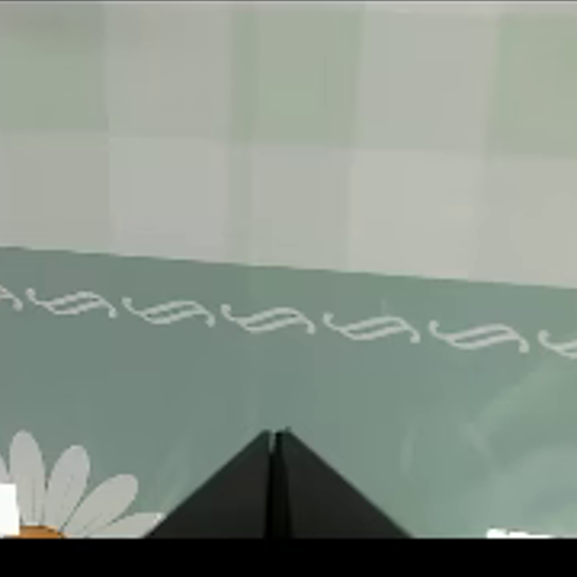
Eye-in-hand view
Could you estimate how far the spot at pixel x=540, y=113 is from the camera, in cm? Depth: 23.3 centimetres.
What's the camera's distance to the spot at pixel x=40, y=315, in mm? Approximately 273 millimetres.
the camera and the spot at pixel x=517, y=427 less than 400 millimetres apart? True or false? True.
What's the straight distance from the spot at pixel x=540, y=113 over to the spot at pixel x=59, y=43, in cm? Roughly 15.6 centimetres.
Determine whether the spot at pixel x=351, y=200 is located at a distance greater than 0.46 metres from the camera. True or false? False.
